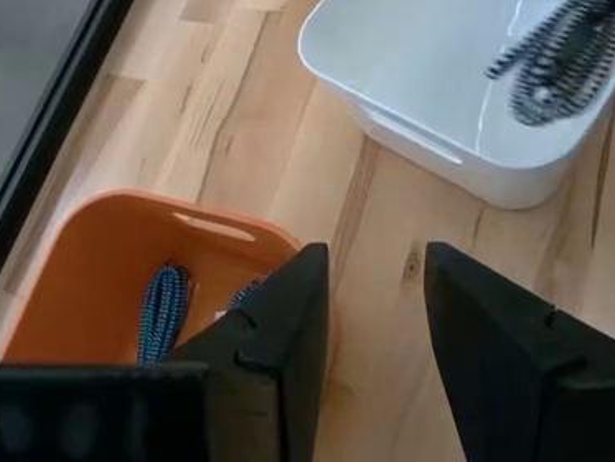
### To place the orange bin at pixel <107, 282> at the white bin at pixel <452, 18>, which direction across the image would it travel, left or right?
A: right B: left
A

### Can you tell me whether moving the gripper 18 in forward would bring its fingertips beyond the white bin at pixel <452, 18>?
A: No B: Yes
B

